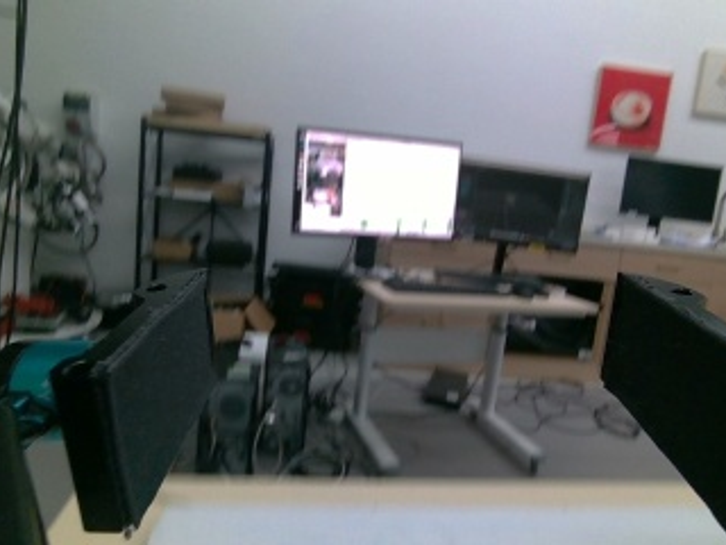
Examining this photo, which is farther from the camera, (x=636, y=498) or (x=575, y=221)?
(x=575, y=221)

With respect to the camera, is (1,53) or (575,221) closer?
(575,221)

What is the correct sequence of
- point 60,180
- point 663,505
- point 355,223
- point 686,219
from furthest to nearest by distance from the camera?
point 686,219 → point 60,180 → point 355,223 → point 663,505

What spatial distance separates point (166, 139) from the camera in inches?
123.18

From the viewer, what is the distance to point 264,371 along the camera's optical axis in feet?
5.505

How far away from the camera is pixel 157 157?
3.111m

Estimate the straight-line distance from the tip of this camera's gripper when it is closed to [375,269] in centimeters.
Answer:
186.3

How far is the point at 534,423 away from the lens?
230.7 centimetres

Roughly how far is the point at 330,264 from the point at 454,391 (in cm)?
124.2

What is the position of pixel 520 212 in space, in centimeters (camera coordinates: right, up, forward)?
(63.6, 24.3, 199.2)

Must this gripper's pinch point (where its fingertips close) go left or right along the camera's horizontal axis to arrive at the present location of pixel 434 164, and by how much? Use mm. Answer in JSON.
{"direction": "right", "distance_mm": 258}

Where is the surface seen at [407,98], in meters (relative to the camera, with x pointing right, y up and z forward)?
(0.283, 1.119, 3.175)

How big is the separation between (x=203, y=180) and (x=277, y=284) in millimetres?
878

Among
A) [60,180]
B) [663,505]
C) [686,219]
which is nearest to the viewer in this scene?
[663,505]

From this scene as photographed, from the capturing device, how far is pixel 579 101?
3.266 metres

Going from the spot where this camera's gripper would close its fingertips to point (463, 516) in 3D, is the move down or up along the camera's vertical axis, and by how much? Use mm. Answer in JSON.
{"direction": "down", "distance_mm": 230}

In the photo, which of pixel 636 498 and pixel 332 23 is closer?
pixel 636 498

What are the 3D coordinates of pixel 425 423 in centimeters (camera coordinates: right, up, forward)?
(27.5, -66.9, 218.3)

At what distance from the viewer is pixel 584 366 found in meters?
2.934

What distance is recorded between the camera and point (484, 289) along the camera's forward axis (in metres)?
1.800

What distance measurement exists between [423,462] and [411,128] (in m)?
2.134

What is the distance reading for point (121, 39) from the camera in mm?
2968

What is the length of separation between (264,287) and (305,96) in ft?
4.055

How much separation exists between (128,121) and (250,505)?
313.9 cm

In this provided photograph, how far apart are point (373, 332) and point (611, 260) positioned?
1681mm

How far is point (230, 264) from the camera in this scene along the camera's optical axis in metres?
3.095

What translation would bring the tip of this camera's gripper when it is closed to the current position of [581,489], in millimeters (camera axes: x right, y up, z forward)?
(243, -242, 451)
